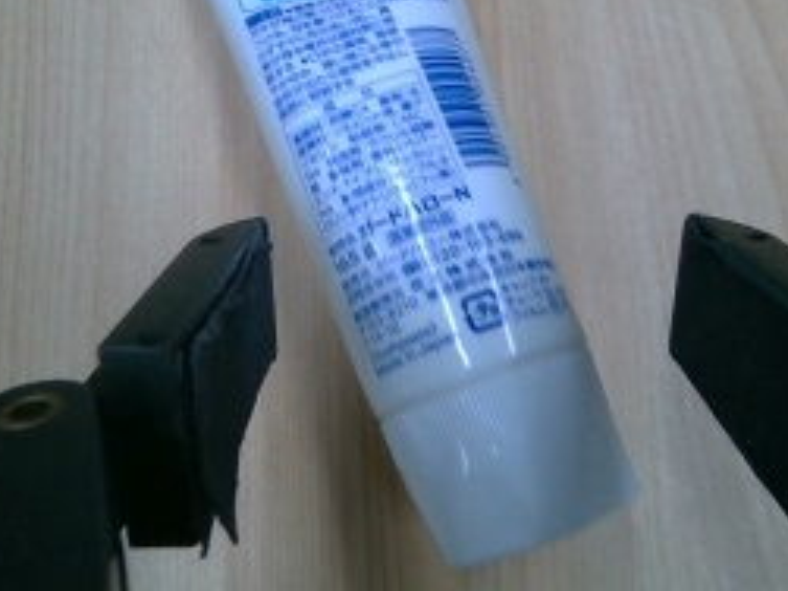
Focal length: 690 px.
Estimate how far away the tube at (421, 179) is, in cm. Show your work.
True size: about 3.9 cm
Opposite edges: (307, 227), (507, 144)
Size in pixels = sqrt((507 - 307)^2 + (227 - 144)^2) = 217 px
Depth = focal length * true size / size in pixels = 690 * 3.9 / 217 = 12.4 cm
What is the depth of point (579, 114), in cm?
15.6
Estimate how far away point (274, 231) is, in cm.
14.6
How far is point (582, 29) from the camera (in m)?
0.161
